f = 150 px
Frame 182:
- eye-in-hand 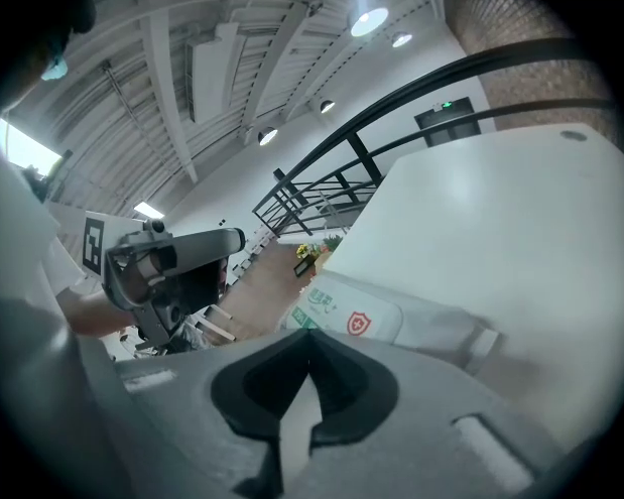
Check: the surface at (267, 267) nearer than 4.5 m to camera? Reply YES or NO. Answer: YES
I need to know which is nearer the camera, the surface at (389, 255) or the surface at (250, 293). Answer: the surface at (389, 255)
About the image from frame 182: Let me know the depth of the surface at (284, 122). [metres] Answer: 4.34 m
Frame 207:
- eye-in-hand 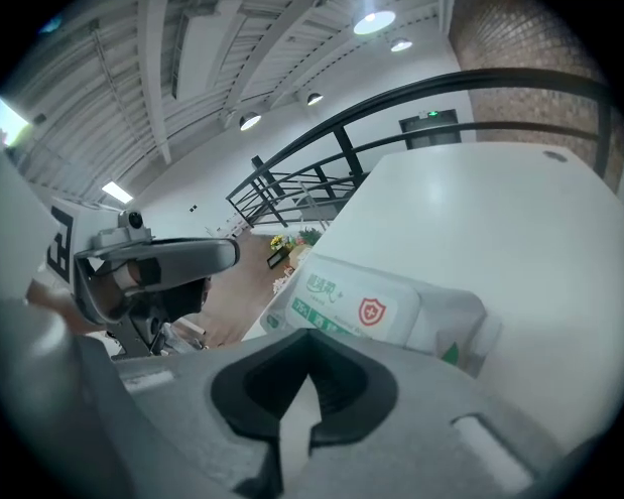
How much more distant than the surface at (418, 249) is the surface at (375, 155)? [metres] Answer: 4.88 m
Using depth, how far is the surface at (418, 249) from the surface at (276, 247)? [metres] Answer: 2.01 m
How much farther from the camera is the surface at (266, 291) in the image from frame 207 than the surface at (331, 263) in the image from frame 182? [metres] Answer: 1.38 m
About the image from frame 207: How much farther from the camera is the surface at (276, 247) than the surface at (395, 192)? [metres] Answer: 1.80 m
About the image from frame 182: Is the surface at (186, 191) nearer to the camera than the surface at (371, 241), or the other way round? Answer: the surface at (371, 241)
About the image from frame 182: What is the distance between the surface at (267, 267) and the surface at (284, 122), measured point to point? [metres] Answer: 4.95 m
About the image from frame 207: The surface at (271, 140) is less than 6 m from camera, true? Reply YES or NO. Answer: YES
